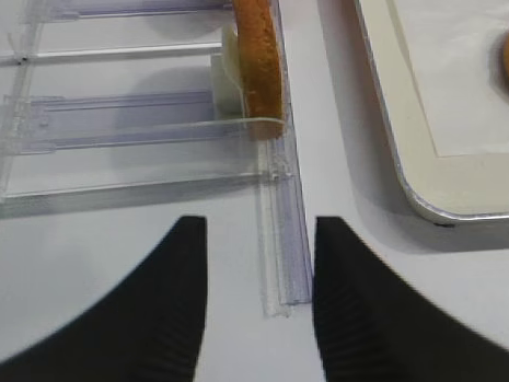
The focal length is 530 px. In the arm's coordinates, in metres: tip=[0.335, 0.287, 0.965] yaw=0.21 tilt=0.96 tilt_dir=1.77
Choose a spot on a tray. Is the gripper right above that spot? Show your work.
Tray: pixel (478, 187)
Where the gripper would land: (256, 378)
Gap right in the image ≈ 0.130 m
Gap up in the image ≈ 0.099 m
Image right, in the arm's axes = (cos(yaw), sin(yaw)) = (cos(0.21), sin(0.21)) = (0.978, 0.208)
Image up, in the arm's axes = (-sin(yaw), cos(yaw)) = (-0.208, 0.978)
Move = gap right * image right + gap up * image up = 0.130 * (0.978, 0.208) + 0.099 * (-0.208, 0.978) = (0.107, 0.124) m
Target = tip + move = (0.335, 0.287) + (0.107, 0.124) = (0.442, 0.411) m
Length of the move = sqrt(0.107^2 + 0.124^2) = 0.164 m
Lined up (within 0.02 m)? 0.164 >= 0.02, so no
